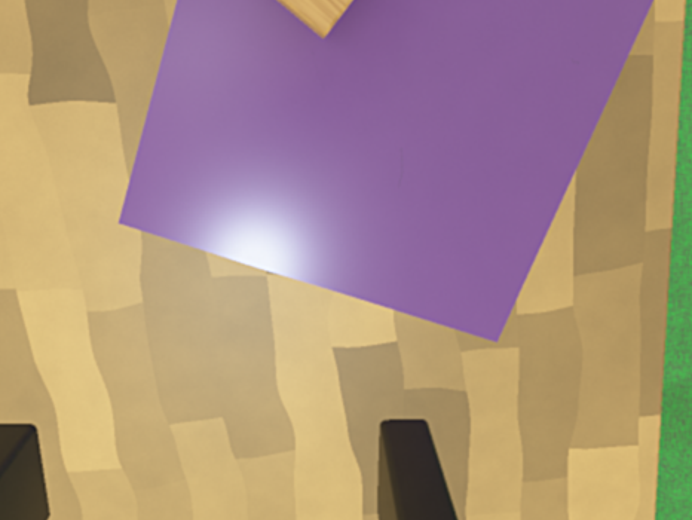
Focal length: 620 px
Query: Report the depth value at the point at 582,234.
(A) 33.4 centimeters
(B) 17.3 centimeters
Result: A
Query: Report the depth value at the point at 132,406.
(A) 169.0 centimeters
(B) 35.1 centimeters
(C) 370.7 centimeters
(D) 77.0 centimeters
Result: B
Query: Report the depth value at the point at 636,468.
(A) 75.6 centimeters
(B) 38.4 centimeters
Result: B
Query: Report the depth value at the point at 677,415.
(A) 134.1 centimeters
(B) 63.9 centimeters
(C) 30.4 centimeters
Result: A
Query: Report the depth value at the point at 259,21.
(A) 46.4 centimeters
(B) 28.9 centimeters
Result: B
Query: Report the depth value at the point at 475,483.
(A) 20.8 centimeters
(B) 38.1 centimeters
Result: B
